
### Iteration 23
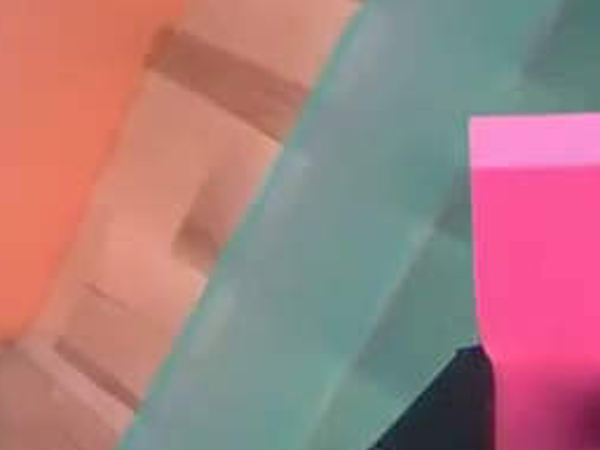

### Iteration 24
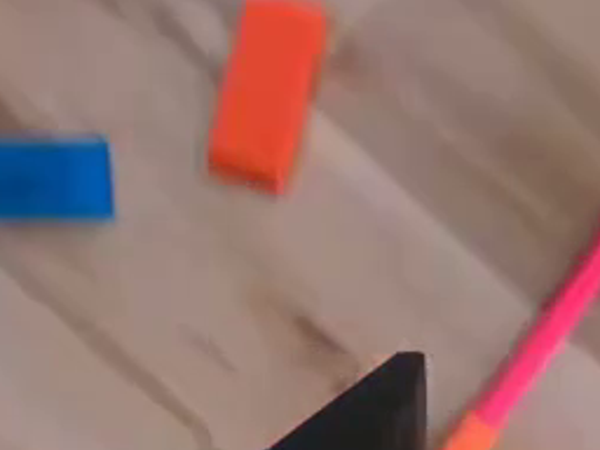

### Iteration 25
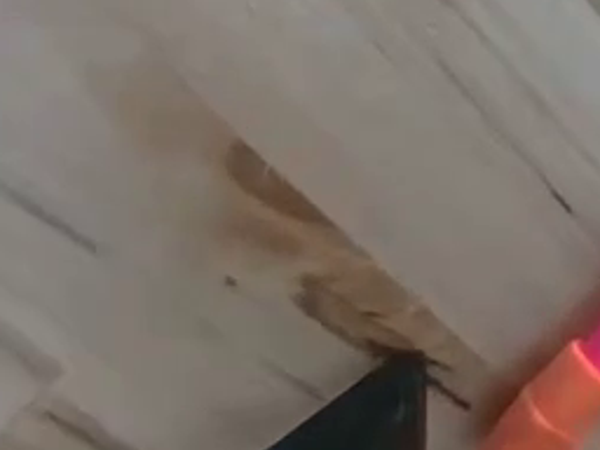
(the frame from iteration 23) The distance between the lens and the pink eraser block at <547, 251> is 3.5 inches.
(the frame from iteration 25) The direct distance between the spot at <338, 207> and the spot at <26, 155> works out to 1.6 inches.
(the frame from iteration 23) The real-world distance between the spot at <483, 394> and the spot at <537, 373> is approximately 0.5 inches.
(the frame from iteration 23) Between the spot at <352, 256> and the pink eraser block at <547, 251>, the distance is 4.7 inches.
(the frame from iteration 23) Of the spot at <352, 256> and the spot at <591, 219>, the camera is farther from the spot at <352, 256>.
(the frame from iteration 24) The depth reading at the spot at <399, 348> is 8.1 inches.
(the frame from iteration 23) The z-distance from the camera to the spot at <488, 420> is 3.2 inches.
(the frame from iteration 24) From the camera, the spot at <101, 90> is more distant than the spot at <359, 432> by 5.7 inches.
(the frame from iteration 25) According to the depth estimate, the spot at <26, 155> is 4.3 inches from the camera.
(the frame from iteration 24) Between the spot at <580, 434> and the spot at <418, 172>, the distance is 3.3 inches.
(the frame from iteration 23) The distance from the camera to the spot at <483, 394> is 3.4 inches.
